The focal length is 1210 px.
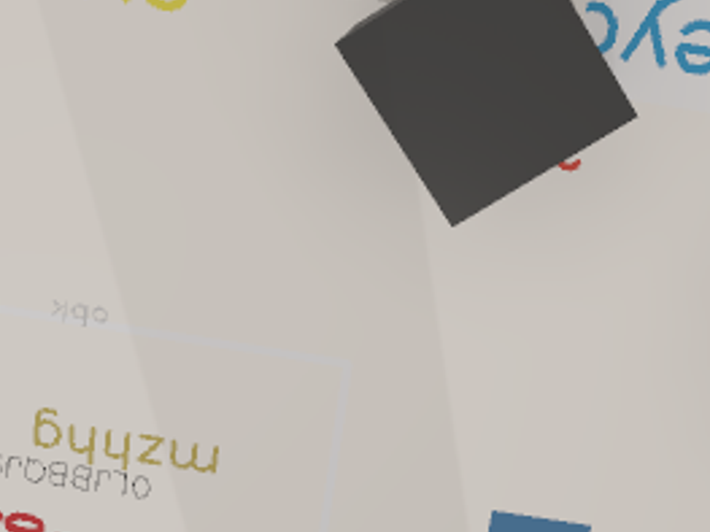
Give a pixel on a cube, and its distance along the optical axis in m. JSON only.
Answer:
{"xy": [487, 74], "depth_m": 0.216}

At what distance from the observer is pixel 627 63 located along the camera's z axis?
0.825ft

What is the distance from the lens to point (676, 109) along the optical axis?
0.25 m

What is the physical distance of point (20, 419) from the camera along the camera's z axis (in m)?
0.29

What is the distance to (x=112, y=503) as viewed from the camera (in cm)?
29.4

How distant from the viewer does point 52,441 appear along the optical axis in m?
0.29

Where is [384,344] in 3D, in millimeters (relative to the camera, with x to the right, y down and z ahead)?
(7, 18, 275)

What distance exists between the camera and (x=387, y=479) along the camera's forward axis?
0.934 feet

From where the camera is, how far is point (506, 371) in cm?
27.4

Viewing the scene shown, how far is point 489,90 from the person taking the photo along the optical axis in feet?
0.71

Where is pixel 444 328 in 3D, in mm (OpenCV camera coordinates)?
(20, 14, 273)
